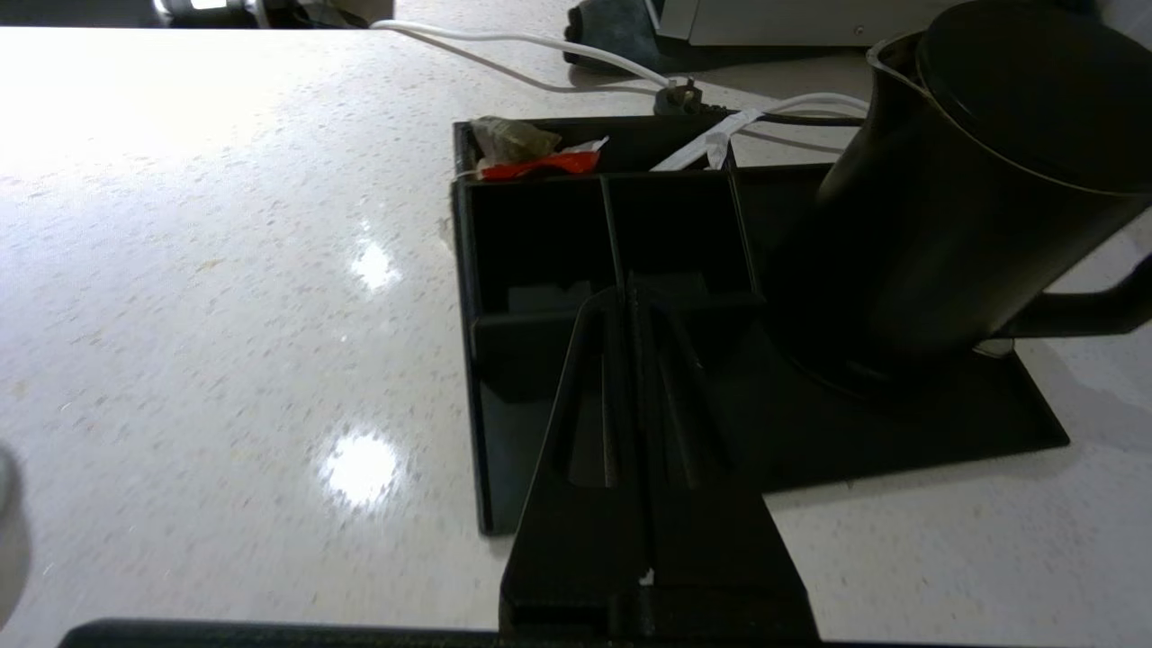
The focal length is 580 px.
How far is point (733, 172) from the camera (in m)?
0.329
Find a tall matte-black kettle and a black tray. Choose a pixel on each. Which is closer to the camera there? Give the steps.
Tall matte-black kettle: pixel (990, 176), depth ≈ 21.9 cm
Black tray: pixel (562, 237), depth ≈ 34.8 cm
Comparison: 21.9 < 34.8
Closer to the camera: tall matte-black kettle
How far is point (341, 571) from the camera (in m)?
0.285
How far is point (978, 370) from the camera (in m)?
0.375
